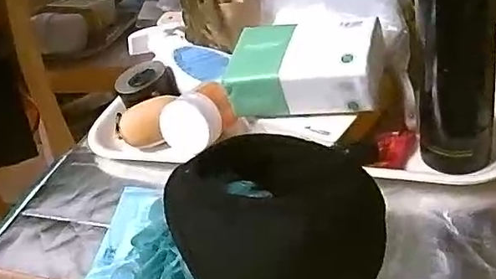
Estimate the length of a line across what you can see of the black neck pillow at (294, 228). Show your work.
Physical size ~ 14.2 cm
Edges: (162, 208), (385, 242)
Apparent size = sqrt((385 - 162)**2 + (242 - 208)**2) = 226 px
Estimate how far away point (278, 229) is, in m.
0.36
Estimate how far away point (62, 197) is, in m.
0.61
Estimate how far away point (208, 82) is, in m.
0.59
